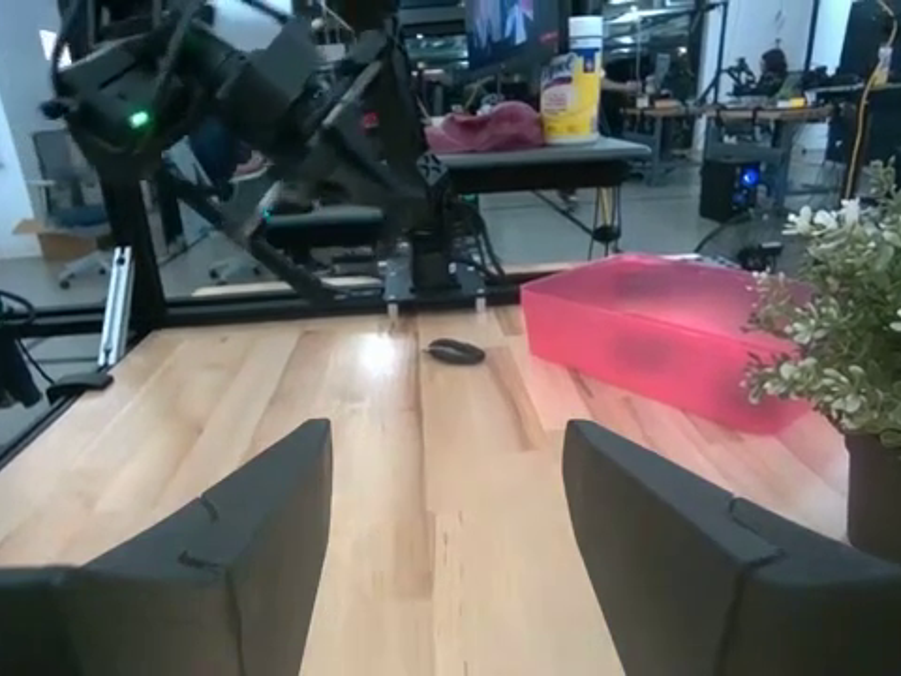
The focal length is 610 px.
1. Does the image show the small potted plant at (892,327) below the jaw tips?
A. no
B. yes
A.
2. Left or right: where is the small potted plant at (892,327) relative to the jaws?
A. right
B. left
A.
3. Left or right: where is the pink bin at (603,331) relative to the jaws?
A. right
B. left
A.
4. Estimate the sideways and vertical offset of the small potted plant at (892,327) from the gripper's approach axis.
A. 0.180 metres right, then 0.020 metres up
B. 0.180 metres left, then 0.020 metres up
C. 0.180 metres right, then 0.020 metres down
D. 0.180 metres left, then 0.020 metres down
C.
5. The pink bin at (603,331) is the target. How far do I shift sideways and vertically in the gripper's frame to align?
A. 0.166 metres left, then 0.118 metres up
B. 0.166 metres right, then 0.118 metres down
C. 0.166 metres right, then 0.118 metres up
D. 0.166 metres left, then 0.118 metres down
B.
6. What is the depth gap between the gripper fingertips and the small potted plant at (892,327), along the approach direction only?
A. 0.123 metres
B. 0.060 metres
A.
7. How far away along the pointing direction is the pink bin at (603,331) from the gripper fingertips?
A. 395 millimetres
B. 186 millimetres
A.
